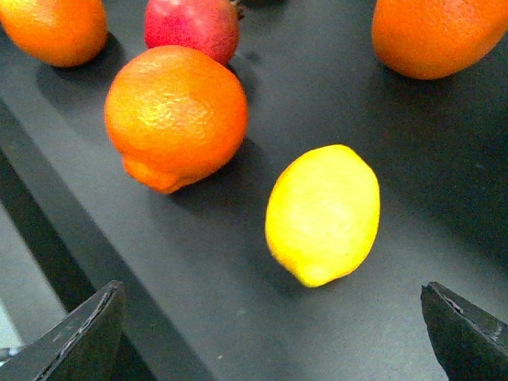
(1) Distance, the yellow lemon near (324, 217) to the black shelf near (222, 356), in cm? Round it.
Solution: Approximately 11 cm
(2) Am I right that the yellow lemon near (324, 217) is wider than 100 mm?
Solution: Nope
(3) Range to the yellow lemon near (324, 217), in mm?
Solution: Approximately 193 mm
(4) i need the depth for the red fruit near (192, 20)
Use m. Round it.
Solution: Approximately 0.29 m
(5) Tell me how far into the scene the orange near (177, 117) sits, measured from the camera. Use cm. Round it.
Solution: Approximately 22 cm
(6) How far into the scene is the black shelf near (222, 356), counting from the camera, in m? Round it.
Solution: Approximately 0.22 m
